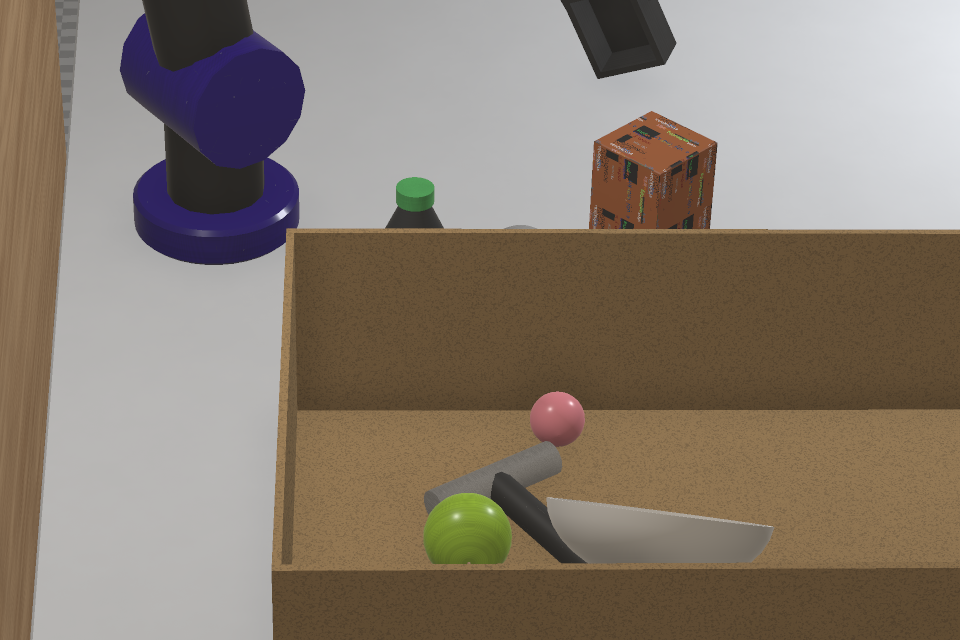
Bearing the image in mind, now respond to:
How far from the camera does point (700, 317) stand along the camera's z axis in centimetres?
203.0

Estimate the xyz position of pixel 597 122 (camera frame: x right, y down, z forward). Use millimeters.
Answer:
(110, -186, 2456)

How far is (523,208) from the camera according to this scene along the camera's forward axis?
2328 mm

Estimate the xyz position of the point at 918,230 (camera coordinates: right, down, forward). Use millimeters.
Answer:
(335, -68, 1997)

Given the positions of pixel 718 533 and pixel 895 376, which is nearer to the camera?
pixel 718 533

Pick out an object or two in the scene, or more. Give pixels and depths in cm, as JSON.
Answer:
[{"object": "ball", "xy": [557, 418], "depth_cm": 200.9}]

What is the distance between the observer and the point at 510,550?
193.1 cm

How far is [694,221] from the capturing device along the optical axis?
2084 millimetres

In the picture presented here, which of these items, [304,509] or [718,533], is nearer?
[718,533]

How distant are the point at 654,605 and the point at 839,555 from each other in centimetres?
30.3

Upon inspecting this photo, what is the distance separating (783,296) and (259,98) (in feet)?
1.56

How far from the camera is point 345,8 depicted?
263.0 centimetres

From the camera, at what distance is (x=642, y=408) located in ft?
6.82

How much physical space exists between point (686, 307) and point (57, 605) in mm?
532

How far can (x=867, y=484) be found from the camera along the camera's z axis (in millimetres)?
2007

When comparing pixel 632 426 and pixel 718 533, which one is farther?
pixel 632 426

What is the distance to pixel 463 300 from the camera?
201.2 cm

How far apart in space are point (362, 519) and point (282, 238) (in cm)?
38.2
